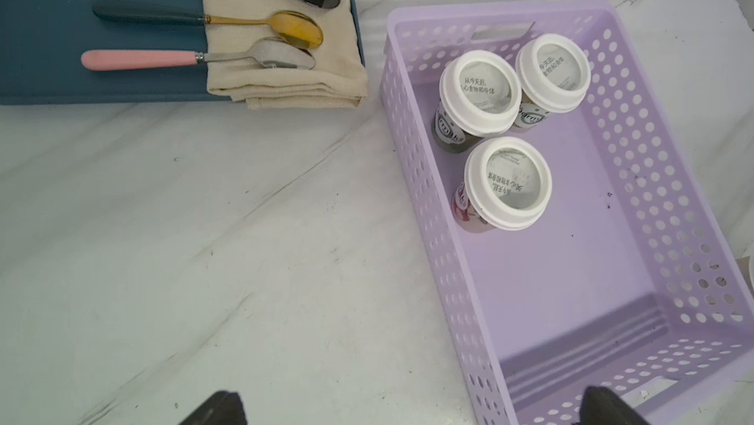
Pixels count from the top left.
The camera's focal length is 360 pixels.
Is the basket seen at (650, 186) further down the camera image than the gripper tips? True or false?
False.

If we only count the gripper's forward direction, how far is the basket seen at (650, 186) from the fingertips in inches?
10.5

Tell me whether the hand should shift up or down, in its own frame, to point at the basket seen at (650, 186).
down

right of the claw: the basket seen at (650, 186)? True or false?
True.

